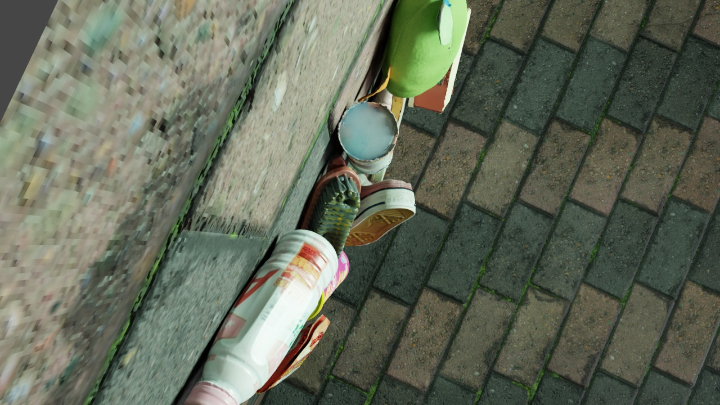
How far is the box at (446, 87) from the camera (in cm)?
86.7
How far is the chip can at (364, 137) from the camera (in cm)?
68.0
